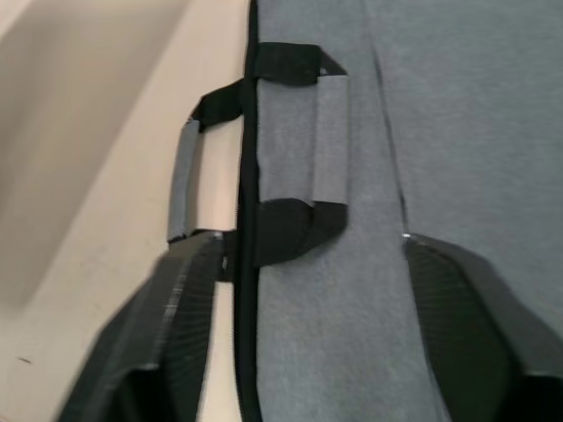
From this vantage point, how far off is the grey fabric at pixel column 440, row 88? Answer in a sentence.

Its depth is about 0.240 m.

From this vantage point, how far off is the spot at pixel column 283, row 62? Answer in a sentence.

Its depth is about 0.271 m.

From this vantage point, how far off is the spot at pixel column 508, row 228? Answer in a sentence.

Its depth is about 0.192 m.

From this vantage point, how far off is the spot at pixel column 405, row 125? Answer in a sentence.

Its depth is about 0.234 m.

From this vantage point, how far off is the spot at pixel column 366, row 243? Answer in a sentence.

Its depth is about 0.207 m.

